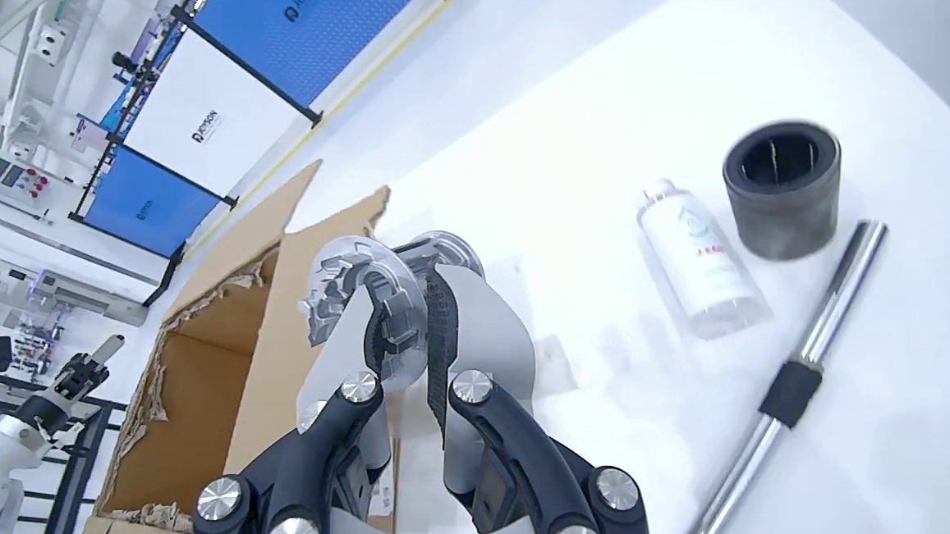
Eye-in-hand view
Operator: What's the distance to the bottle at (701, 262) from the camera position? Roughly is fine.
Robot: ~23 centimetres
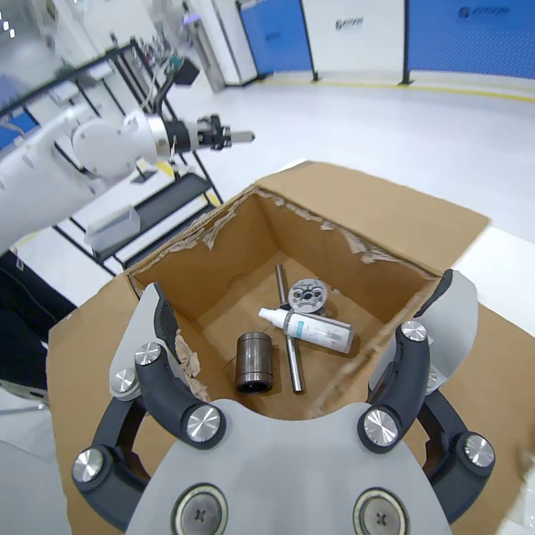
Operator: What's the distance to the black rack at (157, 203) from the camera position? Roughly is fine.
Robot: ~139 centimetres
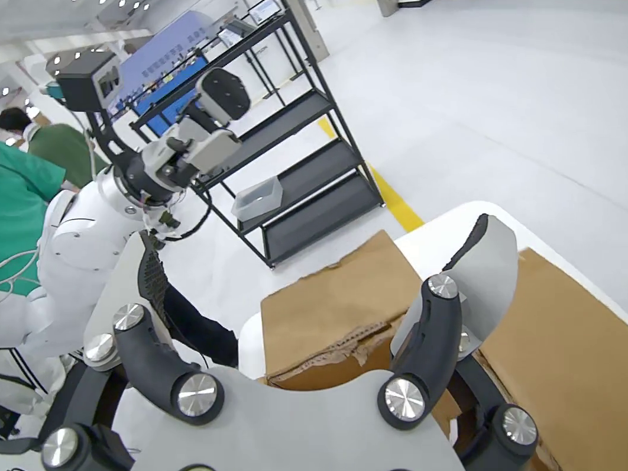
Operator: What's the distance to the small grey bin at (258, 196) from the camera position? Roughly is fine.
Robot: ~165 centimetres
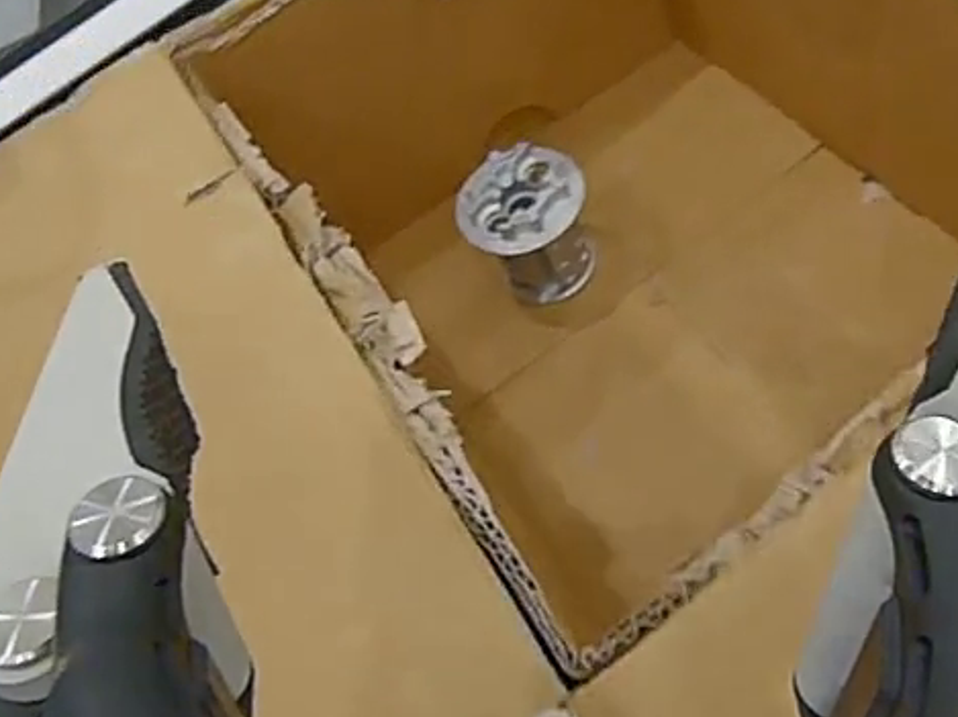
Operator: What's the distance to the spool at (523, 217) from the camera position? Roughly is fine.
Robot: ~42 centimetres
